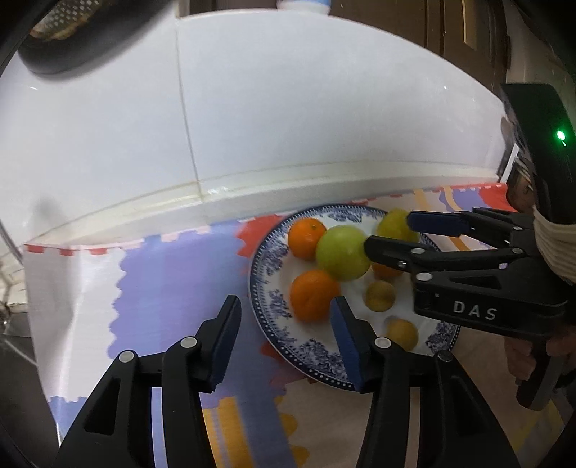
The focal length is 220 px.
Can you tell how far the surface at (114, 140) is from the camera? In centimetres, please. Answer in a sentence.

The camera sees the surface at (114, 140) at a depth of 15.7 centimetres.

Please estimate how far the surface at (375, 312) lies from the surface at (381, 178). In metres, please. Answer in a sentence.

Between the surface at (375, 312) and the surface at (381, 178), the distance is 0.191 metres.

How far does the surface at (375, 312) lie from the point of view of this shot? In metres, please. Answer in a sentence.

From where the picture was taken, the surface at (375, 312) is about 0.178 metres away.

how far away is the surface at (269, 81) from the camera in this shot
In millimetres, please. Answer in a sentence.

The depth of the surface at (269, 81) is 172 millimetres.

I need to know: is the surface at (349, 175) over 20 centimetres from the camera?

Yes

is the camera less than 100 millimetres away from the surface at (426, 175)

No

